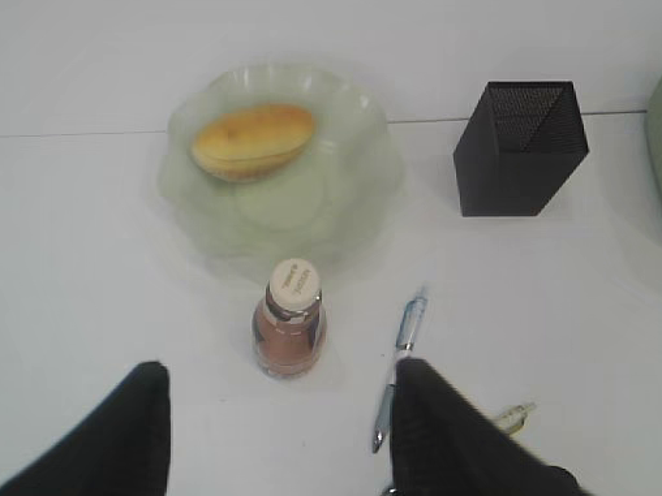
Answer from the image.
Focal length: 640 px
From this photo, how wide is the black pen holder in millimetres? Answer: 119 millimeters
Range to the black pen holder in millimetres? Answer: 512 millimeters
